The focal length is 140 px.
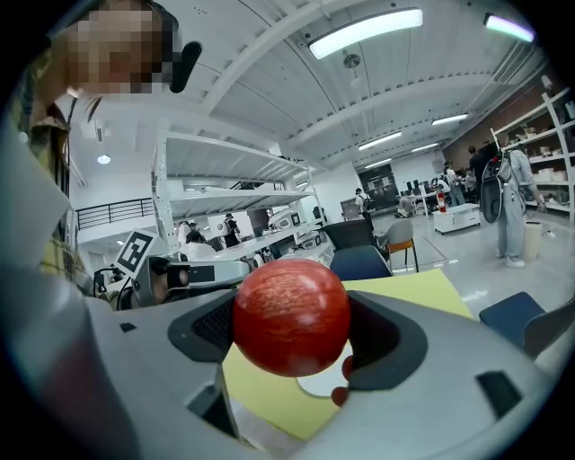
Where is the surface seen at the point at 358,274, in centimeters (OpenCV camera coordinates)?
(42.3, 30.5, 75.8)

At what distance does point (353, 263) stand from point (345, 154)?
4753mm

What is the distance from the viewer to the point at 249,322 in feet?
0.203

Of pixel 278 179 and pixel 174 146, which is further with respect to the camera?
pixel 278 179

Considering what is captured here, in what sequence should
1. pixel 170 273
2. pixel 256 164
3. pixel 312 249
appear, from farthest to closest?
pixel 312 249 → pixel 256 164 → pixel 170 273

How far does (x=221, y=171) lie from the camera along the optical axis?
4.496ft

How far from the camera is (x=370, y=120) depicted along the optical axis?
2.551 metres

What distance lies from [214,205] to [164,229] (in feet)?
2.030

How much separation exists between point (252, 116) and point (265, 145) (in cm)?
63.6

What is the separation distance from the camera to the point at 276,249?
264.6cm

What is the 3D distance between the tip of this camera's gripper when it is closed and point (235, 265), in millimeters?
83

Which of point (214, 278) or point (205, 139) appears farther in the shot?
point (205, 139)

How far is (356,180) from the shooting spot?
196.64 inches

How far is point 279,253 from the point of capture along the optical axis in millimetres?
2674

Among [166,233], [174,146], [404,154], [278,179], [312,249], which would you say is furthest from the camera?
[404,154]

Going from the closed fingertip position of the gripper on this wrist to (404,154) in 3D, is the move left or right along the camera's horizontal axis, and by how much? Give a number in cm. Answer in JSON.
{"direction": "right", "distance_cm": 453.6}

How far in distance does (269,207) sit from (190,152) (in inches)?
57.08

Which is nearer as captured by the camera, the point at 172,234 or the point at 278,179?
the point at 172,234

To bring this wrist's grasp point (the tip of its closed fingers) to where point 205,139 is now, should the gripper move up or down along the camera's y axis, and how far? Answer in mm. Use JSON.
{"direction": "up", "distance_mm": 687}

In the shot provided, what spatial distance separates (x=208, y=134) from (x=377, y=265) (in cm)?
308.8

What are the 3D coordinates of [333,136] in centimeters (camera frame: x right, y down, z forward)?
(114.8, -237.3, 313.3)

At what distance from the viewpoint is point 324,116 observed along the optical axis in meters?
2.272

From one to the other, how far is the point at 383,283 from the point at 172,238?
1019 mm

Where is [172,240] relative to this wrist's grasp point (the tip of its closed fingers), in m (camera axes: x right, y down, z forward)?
(-0.593, 0.024, 0.454)

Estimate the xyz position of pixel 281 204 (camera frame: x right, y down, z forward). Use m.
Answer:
(-0.155, -0.363, 2.328)

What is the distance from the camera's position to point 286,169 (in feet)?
6.324

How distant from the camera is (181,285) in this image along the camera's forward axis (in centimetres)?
13.4
